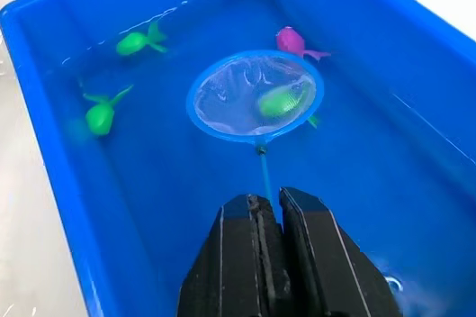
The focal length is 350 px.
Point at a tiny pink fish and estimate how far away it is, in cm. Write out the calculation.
Pixel: (290, 40)
Edge pixels: (277, 33), (318, 60)
Size in pixels = √((318 − 277)² + (60 − 33)²) = 49 px
Real size ≈ 3.4 cm
Depth = focal length × real size / size in pixels = 350 × 3.4 / 49 = 24.3 cm
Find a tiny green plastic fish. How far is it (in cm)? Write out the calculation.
Pixel: (135, 40)
Edge pixels: (122, 40), (166, 36)
Size in pixels = √((166 − 122)² + (40 − 36)²) = 44 px
Real size ≈ 3.3 cm
Depth = focal length × real size / size in pixels = 350 × 3.3 / 44 = 26.2 cm
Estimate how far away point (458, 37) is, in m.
0.157
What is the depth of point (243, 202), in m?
0.082
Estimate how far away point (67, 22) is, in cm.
24.1
